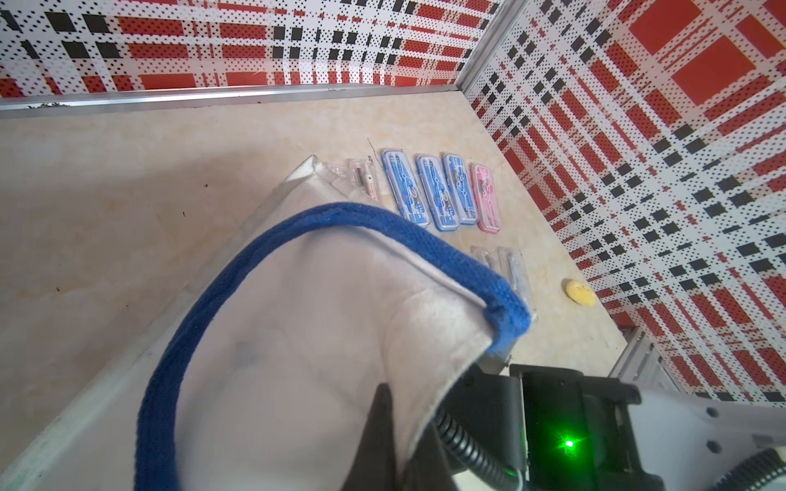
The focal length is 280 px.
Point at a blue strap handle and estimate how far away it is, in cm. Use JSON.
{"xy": [506, 312], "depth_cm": 9.4}
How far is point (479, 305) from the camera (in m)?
0.099
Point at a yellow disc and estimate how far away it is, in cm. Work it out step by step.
Location: (579, 292)
Edges: (567, 284), (595, 302)
Span in pixels = sqrt((595 - 567)^2 + (302 - 284)^2) = 33 px
Actual span: about 7.1 cm
Distance = focal length * actual span / span in pixels = 280 * 7.1 / 33 = 60.2 cm
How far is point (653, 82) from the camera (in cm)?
51.8
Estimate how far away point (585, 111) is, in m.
0.614
